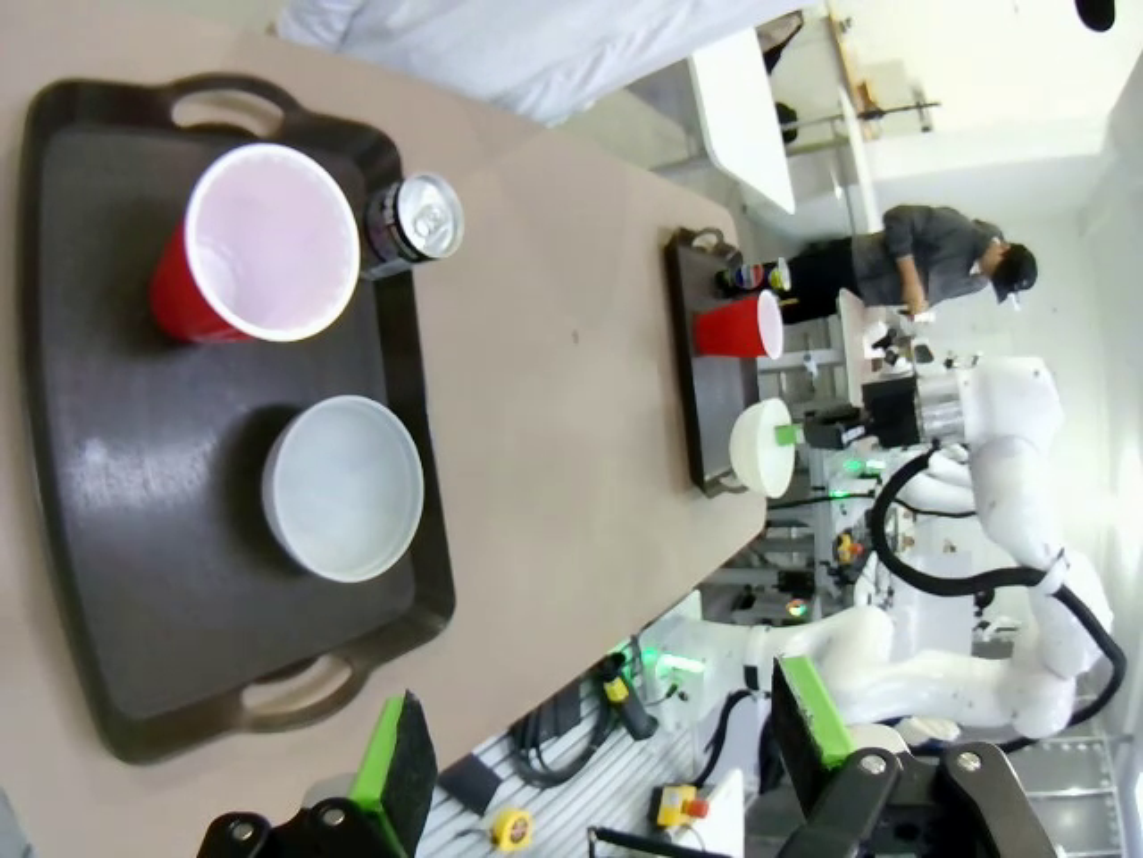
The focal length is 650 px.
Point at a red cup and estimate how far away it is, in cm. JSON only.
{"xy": [743, 329], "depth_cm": 89.4}
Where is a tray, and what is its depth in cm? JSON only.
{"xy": [188, 608], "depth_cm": 32.9}
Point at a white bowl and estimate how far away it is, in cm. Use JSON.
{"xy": [343, 481], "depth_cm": 42.1}
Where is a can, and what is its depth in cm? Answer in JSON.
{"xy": [415, 218], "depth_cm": 43.1}
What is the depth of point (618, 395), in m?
0.754
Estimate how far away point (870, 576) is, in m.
2.783
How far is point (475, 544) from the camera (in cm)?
54.4
